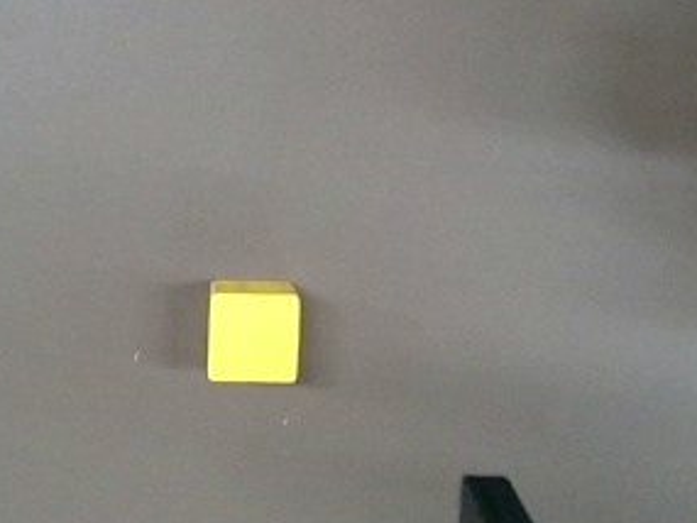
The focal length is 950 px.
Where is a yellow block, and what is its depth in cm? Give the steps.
Position in the image: (255, 316)
Edge pixels: (254, 282), (254, 382)
Size in pixels = 382 - 282 = 100 px
Actual size ≈ 5.5 cm
Depth = focal length × actual size / size in pixels = 950 × 5.5 / 100 = 52.2 cm
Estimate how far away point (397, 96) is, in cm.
57.1
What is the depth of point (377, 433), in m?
0.576
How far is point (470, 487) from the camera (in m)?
0.138
